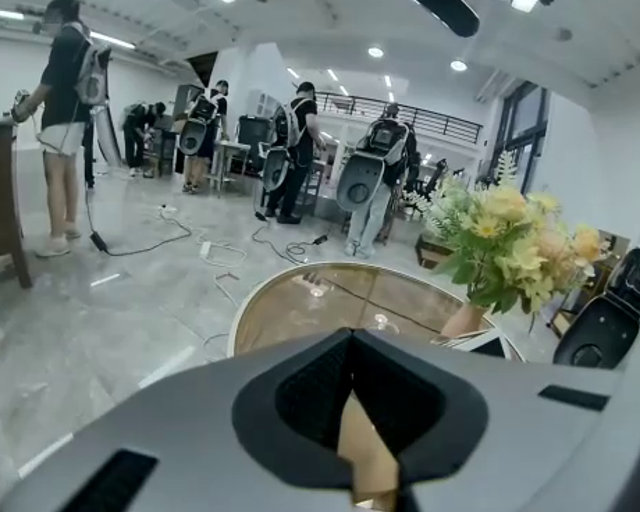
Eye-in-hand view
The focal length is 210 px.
- Need depth of the spot at pixel (252, 210) from the camera.
- 2.45 metres.
- please estimate depth for the spot at pixel (255, 146)
- 3.01 metres.
- Say the depth of the spot at pixel (195, 170).
- 2.63 metres.
- What's the range from the camera to the spot at pixel (277, 217)?
- 2.36 metres.
- how far is it the spot at pixel (210, 203) to the spot at pixel (280, 195)
- 0.87 metres.
